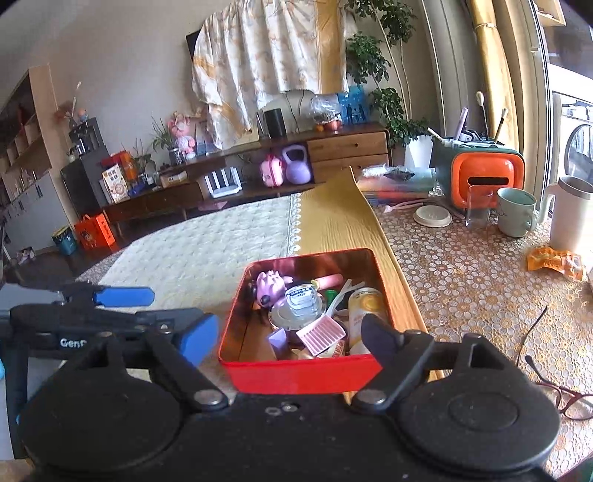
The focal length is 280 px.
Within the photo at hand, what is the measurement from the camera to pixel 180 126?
1.934 m

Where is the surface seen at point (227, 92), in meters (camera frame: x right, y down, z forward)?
(-0.465, -1.162, 1.725)

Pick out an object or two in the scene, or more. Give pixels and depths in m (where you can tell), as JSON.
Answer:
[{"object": "red tin box", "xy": [304, 375], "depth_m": 0.247}, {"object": "pink spiky toy", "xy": [272, 283], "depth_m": 0.371}, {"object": "yellow bottle", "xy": [365, 307]}]

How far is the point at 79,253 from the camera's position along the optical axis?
90.26 inches

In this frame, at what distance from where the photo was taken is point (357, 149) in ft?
5.283

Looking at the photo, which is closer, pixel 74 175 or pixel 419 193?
pixel 419 193

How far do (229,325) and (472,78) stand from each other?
1756mm

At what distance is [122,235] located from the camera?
232.3 cm

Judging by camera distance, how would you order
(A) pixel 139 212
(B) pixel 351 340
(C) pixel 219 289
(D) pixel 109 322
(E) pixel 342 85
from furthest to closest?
(A) pixel 139 212
(E) pixel 342 85
(C) pixel 219 289
(B) pixel 351 340
(D) pixel 109 322

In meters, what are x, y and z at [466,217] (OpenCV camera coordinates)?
(0.355, -0.071, 0.477)

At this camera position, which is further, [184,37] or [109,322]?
[184,37]

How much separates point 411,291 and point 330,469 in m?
0.375

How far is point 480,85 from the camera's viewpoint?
109.6cm

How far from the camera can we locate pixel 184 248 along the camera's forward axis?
2.111ft

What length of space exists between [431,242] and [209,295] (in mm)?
408

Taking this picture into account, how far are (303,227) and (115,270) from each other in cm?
51.5

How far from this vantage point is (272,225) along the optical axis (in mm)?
638

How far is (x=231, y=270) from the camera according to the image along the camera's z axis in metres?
0.520
